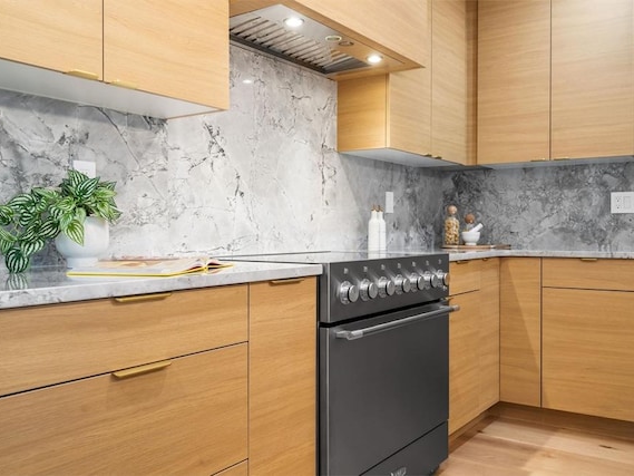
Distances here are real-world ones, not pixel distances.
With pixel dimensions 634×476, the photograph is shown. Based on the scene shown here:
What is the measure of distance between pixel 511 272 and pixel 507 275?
0.10 ft

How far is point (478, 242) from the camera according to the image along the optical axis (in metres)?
3.79

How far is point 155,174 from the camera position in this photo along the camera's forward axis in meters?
2.05

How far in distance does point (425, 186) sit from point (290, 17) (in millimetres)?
1915

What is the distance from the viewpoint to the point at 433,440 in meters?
2.43

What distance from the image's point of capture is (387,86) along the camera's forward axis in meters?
2.76

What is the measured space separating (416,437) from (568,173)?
2.02 m

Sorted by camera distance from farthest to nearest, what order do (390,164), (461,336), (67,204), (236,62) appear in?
1. (390,164)
2. (461,336)
3. (236,62)
4. (67,204)

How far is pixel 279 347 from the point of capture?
1720 mm

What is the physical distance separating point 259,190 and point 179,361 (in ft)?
3.81

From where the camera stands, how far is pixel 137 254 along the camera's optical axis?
1974 mm

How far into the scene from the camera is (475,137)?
3.56m

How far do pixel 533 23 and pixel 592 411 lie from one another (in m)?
2.09

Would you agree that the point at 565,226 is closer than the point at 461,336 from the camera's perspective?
No

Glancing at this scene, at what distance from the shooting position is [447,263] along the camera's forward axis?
2.54 m

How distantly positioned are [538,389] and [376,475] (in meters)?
1.43

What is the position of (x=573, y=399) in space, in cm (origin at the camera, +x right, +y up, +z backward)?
(129, -82, -302)

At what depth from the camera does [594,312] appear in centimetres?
296

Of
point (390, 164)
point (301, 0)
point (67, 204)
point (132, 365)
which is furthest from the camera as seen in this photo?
point (390, 164)

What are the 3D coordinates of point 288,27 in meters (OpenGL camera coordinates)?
(-0.10, 0.75, -2.17)

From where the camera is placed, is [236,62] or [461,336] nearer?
[236,62]

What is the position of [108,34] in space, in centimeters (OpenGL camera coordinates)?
(-51, 50, -149)
